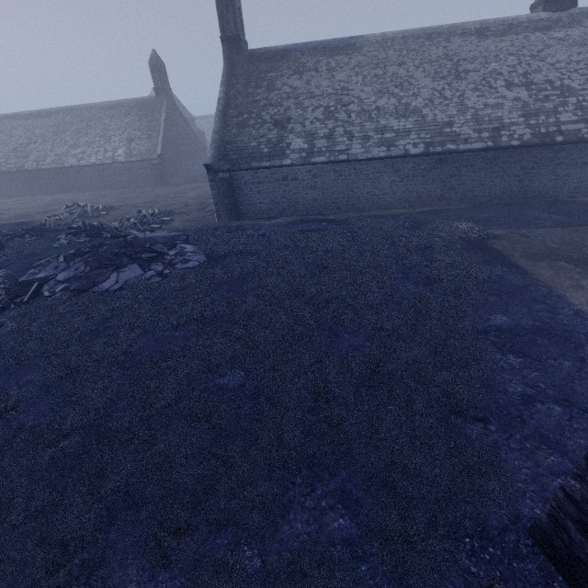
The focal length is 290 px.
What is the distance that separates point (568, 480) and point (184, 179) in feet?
135

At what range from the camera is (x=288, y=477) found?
14.8 ft

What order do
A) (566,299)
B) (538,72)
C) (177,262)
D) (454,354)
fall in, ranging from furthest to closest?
(538,72)
(177,262)
(566,299)
(454,354)

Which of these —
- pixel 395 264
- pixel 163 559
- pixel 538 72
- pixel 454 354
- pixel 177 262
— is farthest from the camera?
pixel 538 72

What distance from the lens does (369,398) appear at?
5.14 m

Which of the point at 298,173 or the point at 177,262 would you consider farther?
the point at 298,173

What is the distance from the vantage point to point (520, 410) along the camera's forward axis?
5.15 m

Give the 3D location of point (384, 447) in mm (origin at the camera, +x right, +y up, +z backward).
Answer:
(1329, -2259, -4316)

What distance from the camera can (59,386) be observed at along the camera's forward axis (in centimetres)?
652

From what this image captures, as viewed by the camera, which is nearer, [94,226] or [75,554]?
[75,554]

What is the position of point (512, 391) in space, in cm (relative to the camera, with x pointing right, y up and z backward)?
(408, -183, -550)

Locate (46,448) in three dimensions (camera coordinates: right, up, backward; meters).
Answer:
(-4.16, -2.60, -4.93)

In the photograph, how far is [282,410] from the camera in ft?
17.1

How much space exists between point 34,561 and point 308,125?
18695mm

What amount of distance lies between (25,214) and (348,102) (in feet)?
91.9

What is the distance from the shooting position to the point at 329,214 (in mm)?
17172

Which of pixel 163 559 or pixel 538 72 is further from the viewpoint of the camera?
pixel 538 72

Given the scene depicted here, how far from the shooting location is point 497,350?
6.46m

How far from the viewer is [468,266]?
359 inches

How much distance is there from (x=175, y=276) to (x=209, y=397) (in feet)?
18.7

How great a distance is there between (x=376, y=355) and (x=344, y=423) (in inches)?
73.1

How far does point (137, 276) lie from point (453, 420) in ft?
36.2

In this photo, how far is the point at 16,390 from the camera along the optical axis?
610 cm
